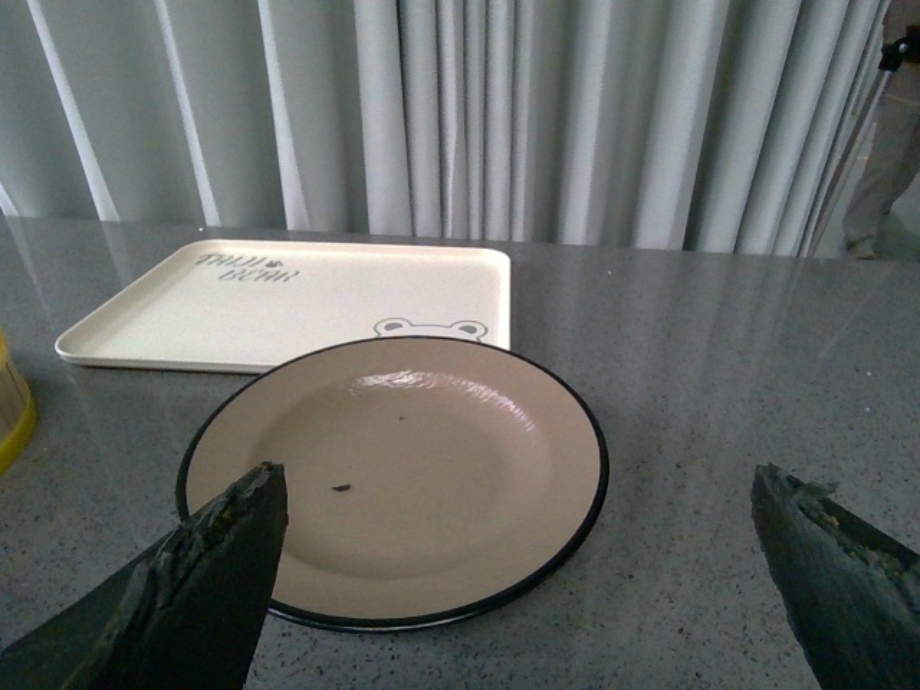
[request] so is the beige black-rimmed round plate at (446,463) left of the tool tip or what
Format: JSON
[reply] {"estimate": true}
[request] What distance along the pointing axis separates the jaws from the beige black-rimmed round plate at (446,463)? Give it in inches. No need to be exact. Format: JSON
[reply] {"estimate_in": 7}
